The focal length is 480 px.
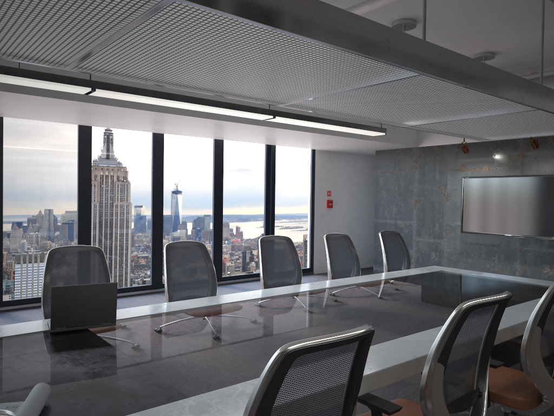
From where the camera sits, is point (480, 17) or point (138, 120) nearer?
point (480, 17)

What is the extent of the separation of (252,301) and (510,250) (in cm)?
552

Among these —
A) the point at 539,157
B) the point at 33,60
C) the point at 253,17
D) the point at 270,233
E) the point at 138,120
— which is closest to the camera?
the point at 253,17

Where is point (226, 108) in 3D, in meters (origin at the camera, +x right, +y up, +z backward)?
(-0.52, 1.03, -4.99)

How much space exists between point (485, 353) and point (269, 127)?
4963 millimetres

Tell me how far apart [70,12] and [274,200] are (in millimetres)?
7277

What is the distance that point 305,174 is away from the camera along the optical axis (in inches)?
383

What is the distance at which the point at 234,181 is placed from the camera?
8703mm

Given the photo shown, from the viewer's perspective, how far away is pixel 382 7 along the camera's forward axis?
450 cm

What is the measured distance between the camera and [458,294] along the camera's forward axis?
4.13 m

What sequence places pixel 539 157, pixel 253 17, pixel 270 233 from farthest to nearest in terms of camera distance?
pixel 270 233, pixel 539 157, pixel 253 17

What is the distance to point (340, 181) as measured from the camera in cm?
1033

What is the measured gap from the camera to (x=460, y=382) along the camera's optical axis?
221 centimetres

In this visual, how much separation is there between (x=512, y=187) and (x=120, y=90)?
6032 mm

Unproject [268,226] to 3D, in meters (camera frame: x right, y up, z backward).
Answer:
(-0.16, -0.35, -9.21)

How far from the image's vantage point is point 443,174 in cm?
853

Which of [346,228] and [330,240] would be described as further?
[346,228]

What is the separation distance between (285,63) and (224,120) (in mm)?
3600

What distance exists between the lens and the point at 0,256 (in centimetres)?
635

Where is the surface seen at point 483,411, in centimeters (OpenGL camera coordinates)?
(94, -92, -217)

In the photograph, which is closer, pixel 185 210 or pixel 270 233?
pixel 185 210

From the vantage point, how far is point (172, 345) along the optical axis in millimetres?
2601

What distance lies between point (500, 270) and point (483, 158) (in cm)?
184
